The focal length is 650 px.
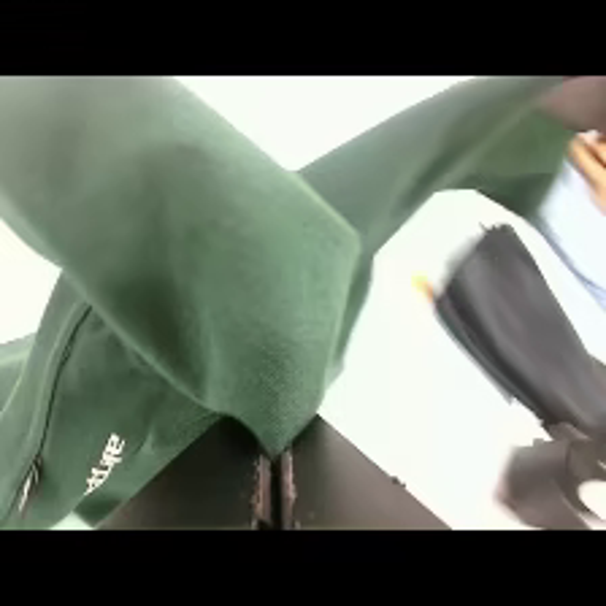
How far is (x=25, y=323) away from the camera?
500mm
